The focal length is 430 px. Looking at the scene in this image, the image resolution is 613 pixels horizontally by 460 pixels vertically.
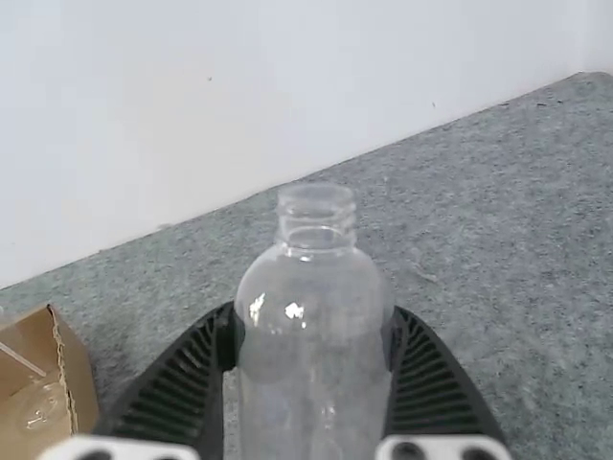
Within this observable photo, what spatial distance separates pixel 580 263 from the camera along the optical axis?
0.30 metres

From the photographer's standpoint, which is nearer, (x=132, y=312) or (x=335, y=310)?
(x=335, y=310)

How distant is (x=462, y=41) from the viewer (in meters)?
0.48

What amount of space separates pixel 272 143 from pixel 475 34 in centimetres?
25.7

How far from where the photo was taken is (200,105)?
43.0 centimetres

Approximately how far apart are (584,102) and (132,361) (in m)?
0.52

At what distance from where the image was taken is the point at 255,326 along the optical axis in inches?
4.58

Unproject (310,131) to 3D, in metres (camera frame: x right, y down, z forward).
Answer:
(-0.005, -0.110, 0.479)

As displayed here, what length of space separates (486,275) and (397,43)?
0.28m

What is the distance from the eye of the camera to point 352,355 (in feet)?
0.38

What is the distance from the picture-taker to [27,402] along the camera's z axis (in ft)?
1.01

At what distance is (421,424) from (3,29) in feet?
1.43

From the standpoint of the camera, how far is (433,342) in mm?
108

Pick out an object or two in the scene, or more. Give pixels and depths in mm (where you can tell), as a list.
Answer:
- clear bottle (311, 317)
- pale wall (192, 96): 423 mm

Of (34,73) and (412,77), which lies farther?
(412,77)

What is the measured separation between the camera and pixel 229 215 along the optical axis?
0.47 m

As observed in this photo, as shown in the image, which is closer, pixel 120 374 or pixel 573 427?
pixel 573 427

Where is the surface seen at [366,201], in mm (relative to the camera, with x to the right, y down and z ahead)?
(50, -29, 422)
